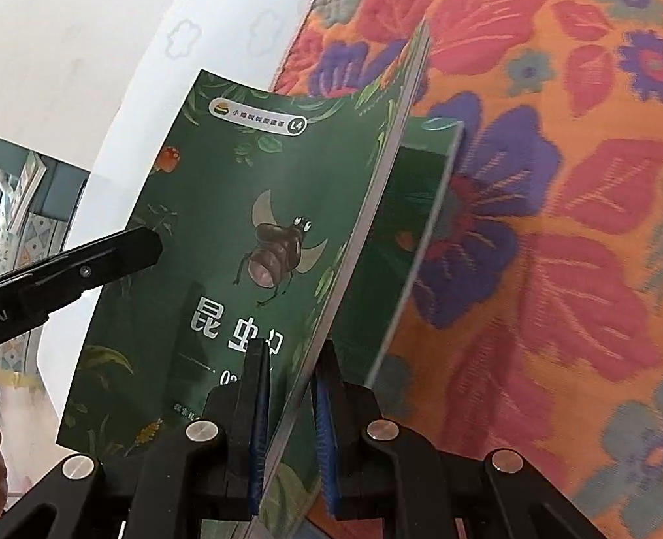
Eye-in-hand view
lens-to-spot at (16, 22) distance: 30.9 inches
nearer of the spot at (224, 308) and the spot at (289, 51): the spot at (224, 308)
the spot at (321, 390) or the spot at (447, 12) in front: the spot at (321, 390)
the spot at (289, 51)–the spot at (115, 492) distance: 11.3 inches
